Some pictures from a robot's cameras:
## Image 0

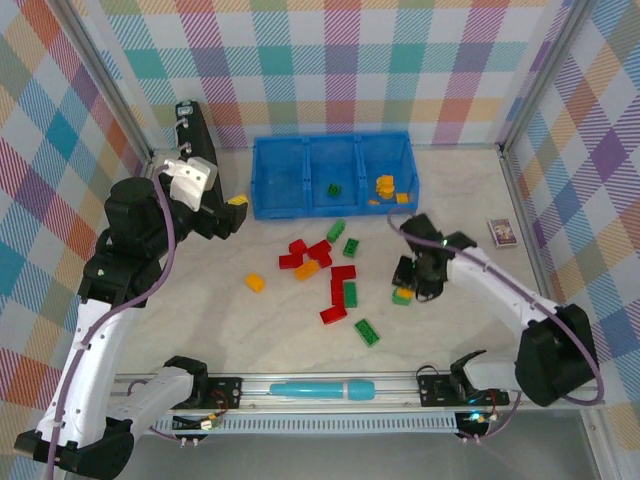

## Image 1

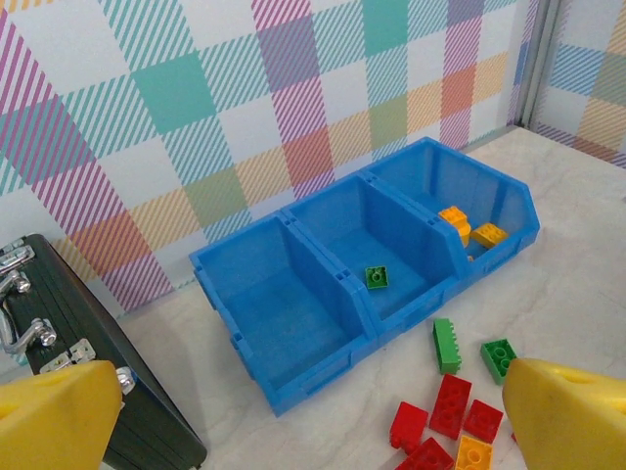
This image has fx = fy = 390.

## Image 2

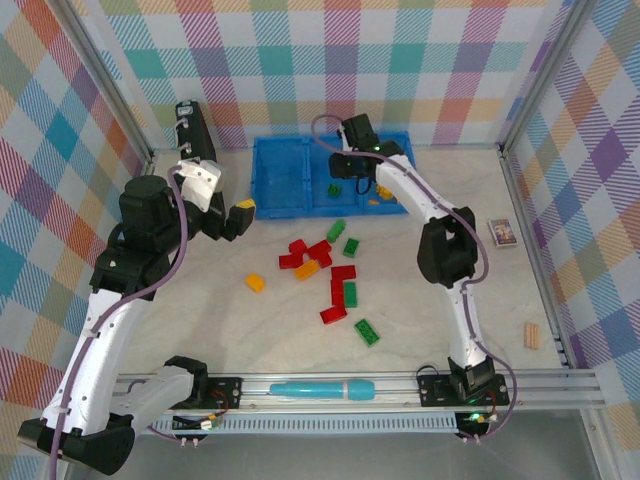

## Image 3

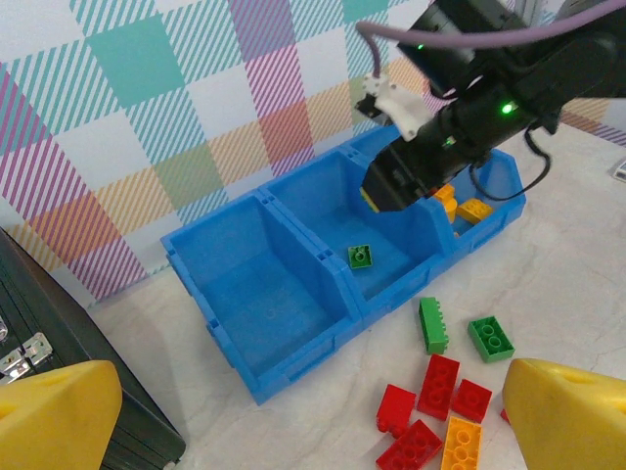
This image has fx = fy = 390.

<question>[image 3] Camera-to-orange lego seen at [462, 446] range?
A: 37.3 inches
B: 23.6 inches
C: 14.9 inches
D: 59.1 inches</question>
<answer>C</answer>
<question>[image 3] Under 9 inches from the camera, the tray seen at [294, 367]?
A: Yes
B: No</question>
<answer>B</answer>
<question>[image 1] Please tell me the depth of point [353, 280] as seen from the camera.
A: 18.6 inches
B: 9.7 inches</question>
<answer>A</answer>
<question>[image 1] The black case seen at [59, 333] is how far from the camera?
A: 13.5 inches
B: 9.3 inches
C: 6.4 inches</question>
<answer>A</answer>
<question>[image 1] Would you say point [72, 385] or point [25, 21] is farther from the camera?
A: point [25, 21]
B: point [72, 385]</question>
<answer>A</answer>
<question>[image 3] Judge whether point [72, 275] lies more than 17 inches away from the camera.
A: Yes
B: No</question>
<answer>A</answer>
